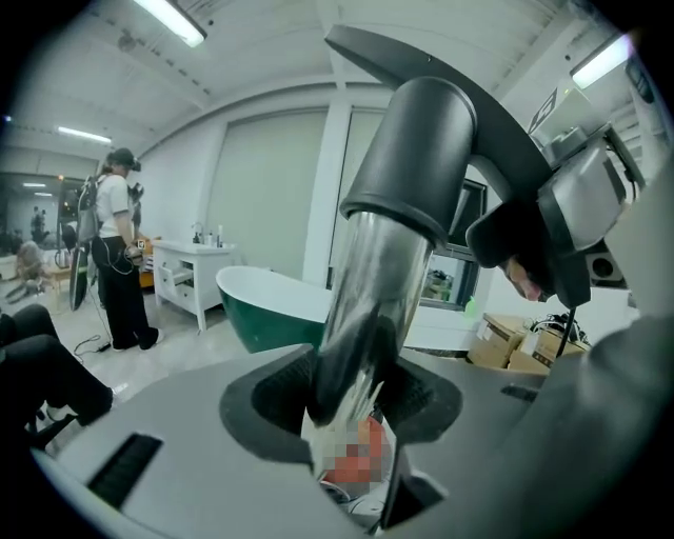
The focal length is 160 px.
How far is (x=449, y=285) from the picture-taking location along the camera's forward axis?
5.080ft

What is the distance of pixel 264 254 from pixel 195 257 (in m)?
0.705

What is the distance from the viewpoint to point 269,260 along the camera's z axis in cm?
166.1

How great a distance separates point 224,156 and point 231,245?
4.358 feet

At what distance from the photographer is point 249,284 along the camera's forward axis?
112.7cm

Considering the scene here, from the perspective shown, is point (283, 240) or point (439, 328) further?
point (283, 240)

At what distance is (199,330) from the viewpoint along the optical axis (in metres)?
1.161

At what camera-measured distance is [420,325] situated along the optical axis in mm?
1334

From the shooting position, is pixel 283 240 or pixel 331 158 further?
pixel 283 240

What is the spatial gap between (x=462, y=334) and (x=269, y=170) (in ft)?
8.948

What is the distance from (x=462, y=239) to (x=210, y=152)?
3.281 meters

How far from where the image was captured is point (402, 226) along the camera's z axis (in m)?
0.061

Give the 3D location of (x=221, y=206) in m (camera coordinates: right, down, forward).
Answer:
(-1.487, -0.756, 1.676)

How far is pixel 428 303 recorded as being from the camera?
5.053 ft

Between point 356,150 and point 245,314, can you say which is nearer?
point 245,314

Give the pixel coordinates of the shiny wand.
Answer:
(369, 306)

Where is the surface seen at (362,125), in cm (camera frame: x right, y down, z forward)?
(25.5, -153.4, 138.7)

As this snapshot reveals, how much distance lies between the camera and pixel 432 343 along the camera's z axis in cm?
134.1
